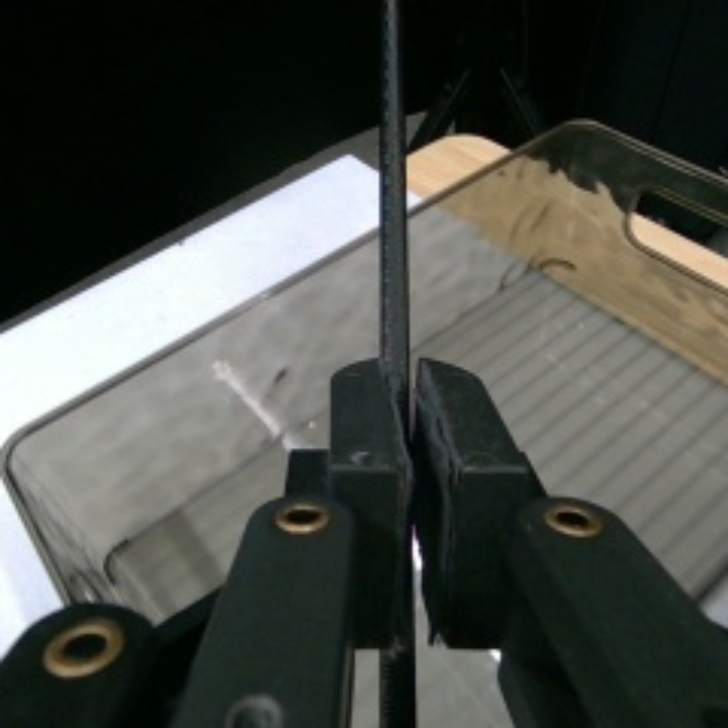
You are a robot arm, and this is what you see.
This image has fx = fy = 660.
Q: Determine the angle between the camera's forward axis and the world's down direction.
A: 41 deg
